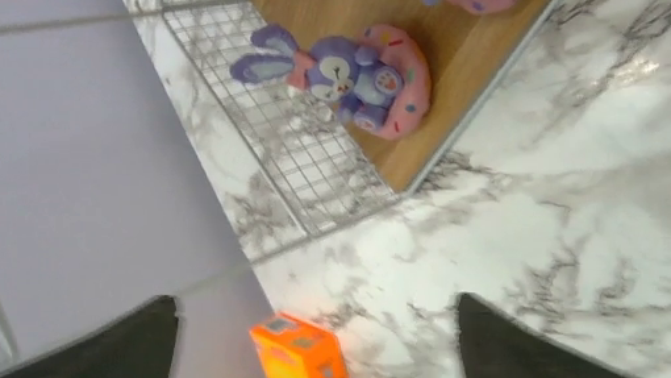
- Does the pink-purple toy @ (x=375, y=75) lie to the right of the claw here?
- Yes.
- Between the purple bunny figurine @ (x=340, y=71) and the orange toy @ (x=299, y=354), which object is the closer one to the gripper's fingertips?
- The purple bunny figurine.
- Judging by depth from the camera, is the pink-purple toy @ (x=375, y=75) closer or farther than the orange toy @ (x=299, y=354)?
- Closer.
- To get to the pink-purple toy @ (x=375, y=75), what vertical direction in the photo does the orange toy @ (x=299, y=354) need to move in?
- Up.
